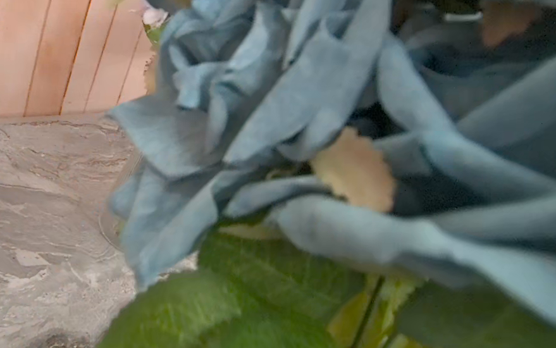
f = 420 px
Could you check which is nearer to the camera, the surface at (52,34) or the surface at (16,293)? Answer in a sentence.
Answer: It's the surface at (16,293).
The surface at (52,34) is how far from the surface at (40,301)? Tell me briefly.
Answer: Roughly 36.3cm.
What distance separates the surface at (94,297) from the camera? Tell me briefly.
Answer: Estimated at 40.7cm.
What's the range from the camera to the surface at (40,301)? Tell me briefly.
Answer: 36.5cm from the camera.
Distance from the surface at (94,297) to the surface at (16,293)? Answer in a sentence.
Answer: The distance is about 7.9cm.
